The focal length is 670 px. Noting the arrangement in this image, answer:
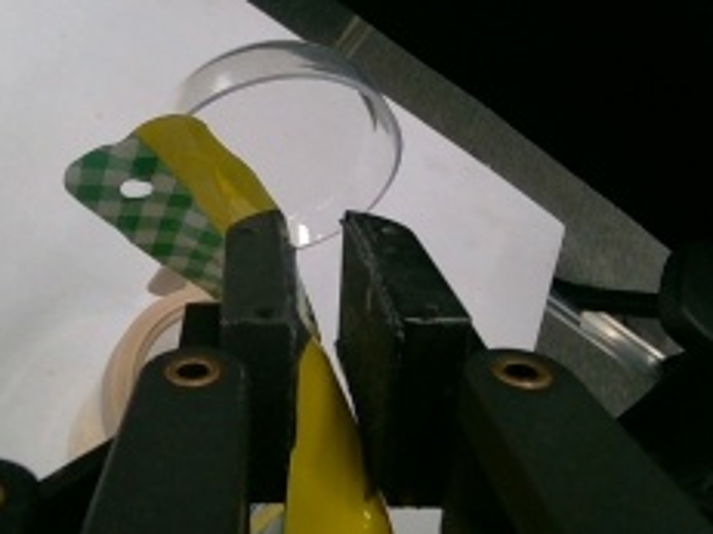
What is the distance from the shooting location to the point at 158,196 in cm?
15.6

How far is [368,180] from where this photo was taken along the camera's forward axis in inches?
8.93

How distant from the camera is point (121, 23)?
39.2 centimetres

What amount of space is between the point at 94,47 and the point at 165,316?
225 millimetres

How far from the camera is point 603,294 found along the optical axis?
59.30 inches

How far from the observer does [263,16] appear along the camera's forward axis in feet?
1.497

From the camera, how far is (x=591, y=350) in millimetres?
1536

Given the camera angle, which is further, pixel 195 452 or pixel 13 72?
pixel 13 72

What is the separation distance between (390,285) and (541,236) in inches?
16.44

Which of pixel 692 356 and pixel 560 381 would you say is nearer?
pixel 560 381

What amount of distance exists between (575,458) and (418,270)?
36 mm

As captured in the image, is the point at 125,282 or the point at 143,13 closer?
the point at 125,282

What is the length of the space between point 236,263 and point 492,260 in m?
0.374

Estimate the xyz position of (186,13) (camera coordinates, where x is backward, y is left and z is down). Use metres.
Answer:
(-0.421, 0.110, -0.165)

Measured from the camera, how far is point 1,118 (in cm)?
32.3

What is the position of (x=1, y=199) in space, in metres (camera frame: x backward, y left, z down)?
(-0.304, 0.173, -0.033)

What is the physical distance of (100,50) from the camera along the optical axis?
374mm

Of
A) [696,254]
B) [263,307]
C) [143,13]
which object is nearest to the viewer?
[263,307]

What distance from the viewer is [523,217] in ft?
1.603

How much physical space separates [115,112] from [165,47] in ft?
0.214

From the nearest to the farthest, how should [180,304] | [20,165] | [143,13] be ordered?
[180,304] < [20,165] < [143,13]

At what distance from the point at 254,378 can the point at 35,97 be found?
0.322 meters

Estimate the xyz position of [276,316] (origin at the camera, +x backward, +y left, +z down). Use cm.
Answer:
(-8.1, 1.0, 0.6)
